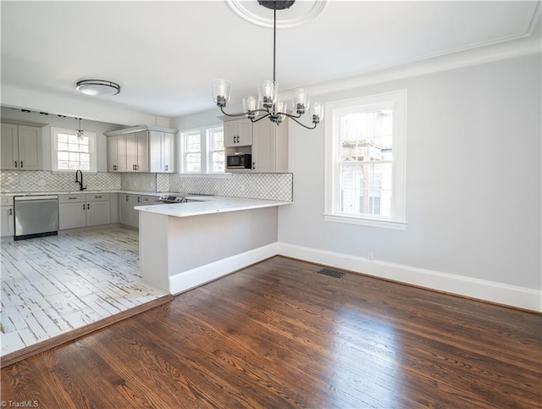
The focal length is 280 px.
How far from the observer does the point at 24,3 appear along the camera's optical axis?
2.28m

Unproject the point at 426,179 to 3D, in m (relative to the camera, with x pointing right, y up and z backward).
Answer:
(1.83, 0.30, -3.34)

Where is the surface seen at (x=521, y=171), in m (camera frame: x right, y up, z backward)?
(2.49, 0.33, -2.83)

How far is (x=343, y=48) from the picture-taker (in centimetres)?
297

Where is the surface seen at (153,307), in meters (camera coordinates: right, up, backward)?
(-1.16, -1.02, -2.82)

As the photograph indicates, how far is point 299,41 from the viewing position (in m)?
2.81

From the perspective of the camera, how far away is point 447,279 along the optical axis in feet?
10.6

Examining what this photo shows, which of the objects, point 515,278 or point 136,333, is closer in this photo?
point 136,333

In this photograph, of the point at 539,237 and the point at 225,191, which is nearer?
the point at 539,237

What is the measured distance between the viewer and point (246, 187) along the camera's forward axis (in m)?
5.14

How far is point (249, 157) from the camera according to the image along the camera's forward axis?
15.3 feet

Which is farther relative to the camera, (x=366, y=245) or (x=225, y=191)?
(x=225, y=191)

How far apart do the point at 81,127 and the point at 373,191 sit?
6.81m

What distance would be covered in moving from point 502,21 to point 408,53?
80 centimetres

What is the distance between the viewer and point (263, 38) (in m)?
2.76

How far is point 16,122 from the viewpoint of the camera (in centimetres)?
567

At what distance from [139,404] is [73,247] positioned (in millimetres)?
4406

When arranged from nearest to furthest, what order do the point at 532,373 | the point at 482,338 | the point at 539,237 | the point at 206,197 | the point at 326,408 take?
1. the point at 326,408
2. the point at 532,373
3. the point at 482,338
4. the point at 539,237
5. the point at 206,197

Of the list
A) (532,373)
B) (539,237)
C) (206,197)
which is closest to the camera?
(532,373)

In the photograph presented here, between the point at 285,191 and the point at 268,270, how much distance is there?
1303 millimetres

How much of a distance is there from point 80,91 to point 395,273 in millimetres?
5188

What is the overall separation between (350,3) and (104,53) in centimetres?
263

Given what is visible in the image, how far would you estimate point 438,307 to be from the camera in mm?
2875
